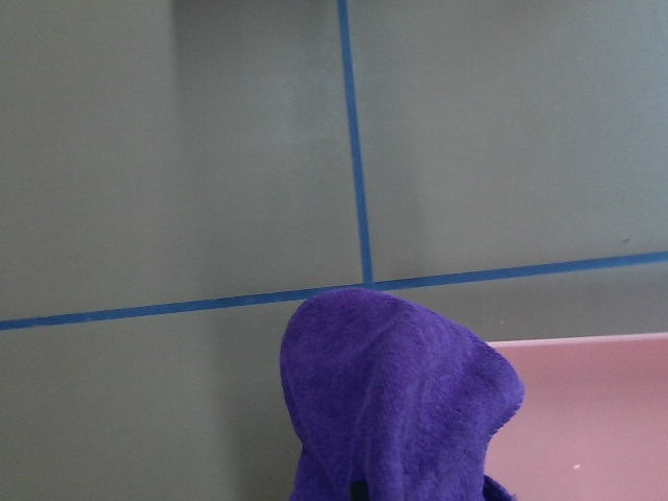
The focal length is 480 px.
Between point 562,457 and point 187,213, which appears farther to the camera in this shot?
point 187,213

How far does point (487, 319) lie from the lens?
0.47 metres

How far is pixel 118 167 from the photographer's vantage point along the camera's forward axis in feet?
1.69

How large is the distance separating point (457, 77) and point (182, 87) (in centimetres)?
29.6

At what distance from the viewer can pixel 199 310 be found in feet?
1.60

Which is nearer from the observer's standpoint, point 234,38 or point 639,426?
point 639,426

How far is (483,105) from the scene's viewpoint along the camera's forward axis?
1.652 ft

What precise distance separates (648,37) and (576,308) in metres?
0.30

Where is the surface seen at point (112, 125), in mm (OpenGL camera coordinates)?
(-242, 134, -523)

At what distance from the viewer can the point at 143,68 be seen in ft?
1.74

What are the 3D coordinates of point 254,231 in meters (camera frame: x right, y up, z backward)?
(-0.084, 0.018, -0.498)

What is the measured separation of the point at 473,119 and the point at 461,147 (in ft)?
0.11

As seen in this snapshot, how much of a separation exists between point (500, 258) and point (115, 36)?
48.3 centimetres

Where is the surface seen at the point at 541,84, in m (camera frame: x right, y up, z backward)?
(0.215, 0.172, -0.504)

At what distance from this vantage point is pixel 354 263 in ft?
1.60

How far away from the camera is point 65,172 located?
1.700ft

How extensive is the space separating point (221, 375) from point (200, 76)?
1.043 ft

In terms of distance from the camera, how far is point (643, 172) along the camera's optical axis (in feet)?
1.59

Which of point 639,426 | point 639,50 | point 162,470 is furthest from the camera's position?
point 639,50

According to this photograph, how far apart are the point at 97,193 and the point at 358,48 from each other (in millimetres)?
319

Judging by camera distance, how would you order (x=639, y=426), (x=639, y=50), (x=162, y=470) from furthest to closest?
1. (x=639, y=50)
2. (x=162, y=470)
3. (x=639, y=426)

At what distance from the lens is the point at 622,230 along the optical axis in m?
0.48

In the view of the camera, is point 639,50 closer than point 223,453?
No
